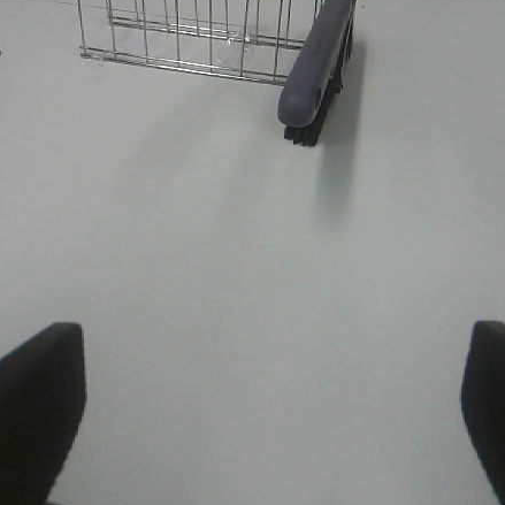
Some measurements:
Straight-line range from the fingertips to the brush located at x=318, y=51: 0.409m.
